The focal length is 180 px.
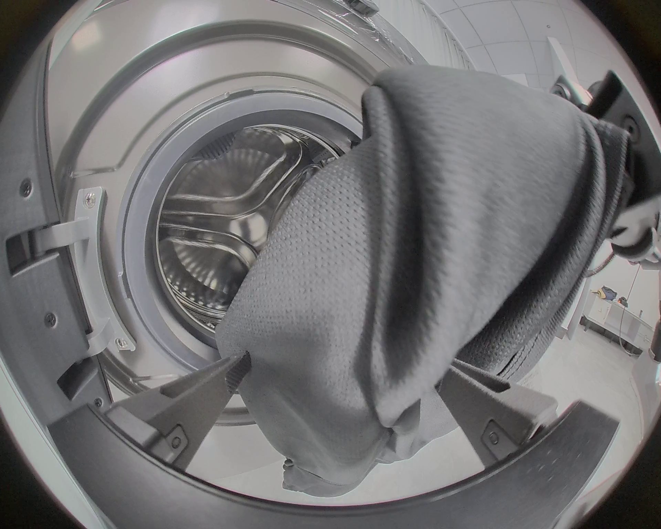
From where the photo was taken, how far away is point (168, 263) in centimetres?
31.6

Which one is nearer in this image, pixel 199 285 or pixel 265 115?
pixel 265 115

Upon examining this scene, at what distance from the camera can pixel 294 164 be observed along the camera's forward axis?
417 mm

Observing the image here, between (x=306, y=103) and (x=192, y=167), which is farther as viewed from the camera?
(x=192, y=167)

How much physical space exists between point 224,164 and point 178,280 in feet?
0.938

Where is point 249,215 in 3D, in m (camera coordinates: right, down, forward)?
(-0.183, -0.111, 0.379)

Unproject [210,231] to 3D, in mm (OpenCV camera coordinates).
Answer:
(-260, -71, 342)

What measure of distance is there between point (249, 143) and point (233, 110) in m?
0.340

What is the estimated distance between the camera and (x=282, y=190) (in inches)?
16.25

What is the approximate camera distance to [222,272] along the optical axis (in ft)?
1.300

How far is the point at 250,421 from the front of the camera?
0.596 feet

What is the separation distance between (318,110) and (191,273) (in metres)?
0.418

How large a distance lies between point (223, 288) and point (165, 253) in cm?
16.3

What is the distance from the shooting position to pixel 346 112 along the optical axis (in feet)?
0.467

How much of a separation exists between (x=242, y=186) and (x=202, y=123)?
0.305 metres

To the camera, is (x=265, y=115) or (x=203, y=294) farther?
(x=203, y=294)

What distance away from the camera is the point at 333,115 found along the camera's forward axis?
0.136 meters

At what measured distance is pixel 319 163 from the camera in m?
0.435

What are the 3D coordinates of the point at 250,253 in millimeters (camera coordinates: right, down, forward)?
(-188, -25, 403)

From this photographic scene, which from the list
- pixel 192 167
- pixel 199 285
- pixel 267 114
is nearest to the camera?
pixel 267 114

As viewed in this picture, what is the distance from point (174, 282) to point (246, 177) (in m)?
0.294

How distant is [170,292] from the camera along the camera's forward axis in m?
0.158

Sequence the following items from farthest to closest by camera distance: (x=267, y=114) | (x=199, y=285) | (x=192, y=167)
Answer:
(x=199, y=285)
(x=192, y=167)
(x=267, y=114)
